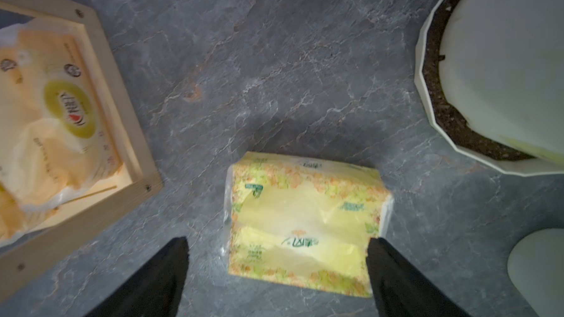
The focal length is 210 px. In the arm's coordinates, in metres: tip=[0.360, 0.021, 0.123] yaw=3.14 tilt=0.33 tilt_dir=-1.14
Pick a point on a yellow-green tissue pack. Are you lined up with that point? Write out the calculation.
Yellow-green tissue pack: at (308, 209)
Where the gripper would land: (294, 188)
Offset right in the picture ≈ 0.011 m
Offset up in the picture ≈ -0.016 m
Picture right, in the arm's axes = (cos(yaw), sin(yaw)) = (cos(3.14), sin(3.14)) = (-1.000, 0.002)
Picture up, in the arm's axes = (-sin(yaw), cos(yaw)) = (-0.002, -1.000)
Move = offset right * picture right + offset up * picture up = 0.011 * (-1.000, 0.002) + (-0.016) * (-0.002, -1.000) = (-0.011, 0.016) m
Target = tip + move = (0.360, 0.021) + (-0.011, 0.016) = (0.349, 0.037) m
Distance to move = sqrt((-0.011)^2 + 0.016^2) = 0.019 m
Lined up (within 0.02 m)? 0.019 < 0.02, so yes
